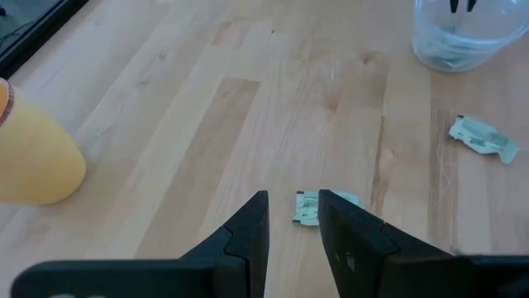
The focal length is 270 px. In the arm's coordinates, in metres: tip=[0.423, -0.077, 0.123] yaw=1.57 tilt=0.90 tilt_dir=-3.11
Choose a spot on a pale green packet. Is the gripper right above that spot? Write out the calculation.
Pale green packet: pixel (478, 135)
Going straight down, the gripper lands at: (286, 256)
Gap right in the picture: about 0.187 m
Gap up in the picture: about 0.105 m
Picture right, in the arm's axes = (cos(yaw), sin(yaw)) = (cos(1.57), sin(1.57)) = (0.001, 1.000)
Picture up, in the arm's axes = (-sin(yaw), cos(yaw)) = (-1.000, 0.001)
Move = gap right * picture right + gap up * picture up = 0.187 * (0.001, 1.000) + 0.105 * (-1.000, 0.001) = (-0.105, 0.187) m
Target = tip + move = (0.423, -0.077) + (-0.105, 0.187) = (0.318, 0.110) m
Distance to move = sqrt((-0.105)^2 + 0.187^2) = 0.214 m
Lined up (within 0.02 m)? 0.214 >= 0.02, so no
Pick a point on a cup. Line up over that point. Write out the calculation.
Cup: pixel (43, 165)
Going straight down, the gripper lands at: (286, 256)
Gap right in the picture: about -0.201 m
Gap up in the picture: about 0.064 m
Picture right, in the arm's axes = (cos(yaw), sin(yaw)) = (cos(1.57), sin(1.57)) = (0.001, 1.000)
Picture up, in the arm's axes = (-sin(yaw), cos(yaw)) = (-1.000, 0.001)
Move = gap right * picture right + gap up * picture up = -0.201 * (0.001, 1.000) + 0.064 * (-1.000, 0.001) = (-0.064, -0.201) m
Target = tip + move = (0.423, -0.077) + (-0.064, -0.201) = (0.359, -0.278) m
Distance to move = sqrt((-0.064)^2 + (-0.201)^2) = 0.211 m
Lined up already (within 0.02 m)? 0.211 >= 0.02, so no
